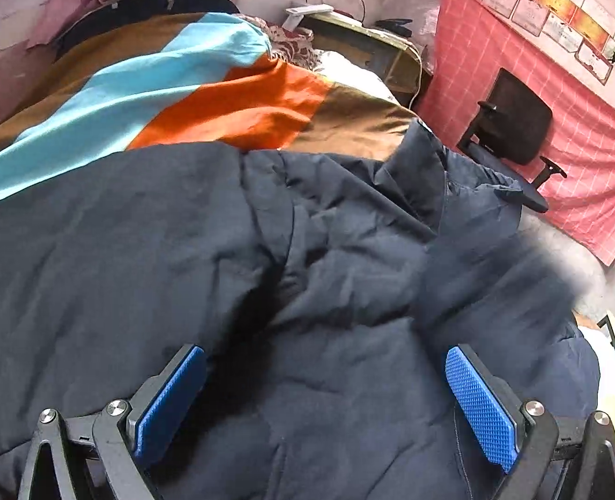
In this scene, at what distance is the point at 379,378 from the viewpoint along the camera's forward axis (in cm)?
20.8

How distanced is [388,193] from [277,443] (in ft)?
0.893

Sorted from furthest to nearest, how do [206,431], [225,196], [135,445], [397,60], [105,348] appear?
[397,60] → [225,196] → [206,431] → [105,348] → [135,445]

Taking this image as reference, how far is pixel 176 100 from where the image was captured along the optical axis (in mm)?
241

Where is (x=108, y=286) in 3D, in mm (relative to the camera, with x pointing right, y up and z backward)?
(-104, -17, -122)

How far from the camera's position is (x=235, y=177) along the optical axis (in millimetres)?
233

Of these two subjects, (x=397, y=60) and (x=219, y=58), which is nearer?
(x=219, y=58)

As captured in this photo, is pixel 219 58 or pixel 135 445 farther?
pixel 219 58

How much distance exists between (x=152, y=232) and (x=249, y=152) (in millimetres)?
174

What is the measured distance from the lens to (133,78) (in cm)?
22.2

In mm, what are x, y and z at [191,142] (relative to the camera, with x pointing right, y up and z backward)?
(-102, 95, -224)

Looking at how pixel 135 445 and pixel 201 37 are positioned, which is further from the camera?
pixel 201 37

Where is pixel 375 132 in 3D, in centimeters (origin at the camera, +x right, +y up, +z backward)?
(10.4, 18.5, -41.3)

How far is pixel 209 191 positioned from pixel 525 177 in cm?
179.7

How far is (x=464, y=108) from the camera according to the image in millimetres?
1358

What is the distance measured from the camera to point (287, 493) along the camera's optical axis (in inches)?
4.82

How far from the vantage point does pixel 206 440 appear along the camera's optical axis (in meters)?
0.121

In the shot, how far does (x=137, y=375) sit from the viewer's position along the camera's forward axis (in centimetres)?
10.5

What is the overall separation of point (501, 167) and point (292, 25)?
1.123m

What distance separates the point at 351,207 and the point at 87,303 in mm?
256

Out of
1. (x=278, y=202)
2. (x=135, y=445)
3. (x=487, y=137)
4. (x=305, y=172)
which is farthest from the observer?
(x=487, y=137)

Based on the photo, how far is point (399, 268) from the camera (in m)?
0.273

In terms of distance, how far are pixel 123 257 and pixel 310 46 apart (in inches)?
28.07
